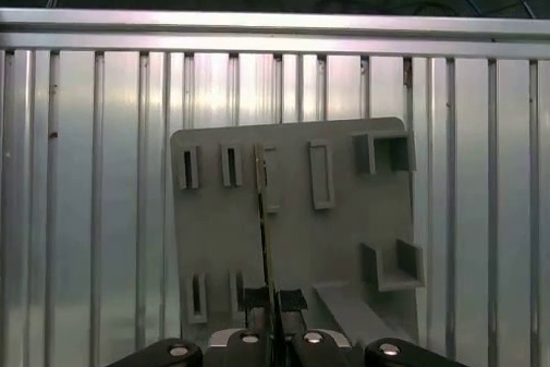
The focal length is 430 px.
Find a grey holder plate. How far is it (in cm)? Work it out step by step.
Position in the image: (338, 174)
Endpoints: (177, 242), (412, 227)
Size in the image = sqrt((412 - 177)^2 + (242 - 227)^2) = 235 px
Real size ≈ 20.7 cm
Depth = focal length * real size / size in the image = 430 * 20.7 / 235 = 37.9 cm
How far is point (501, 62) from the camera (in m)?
0.396
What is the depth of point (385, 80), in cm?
39.2
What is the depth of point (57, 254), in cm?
37.6
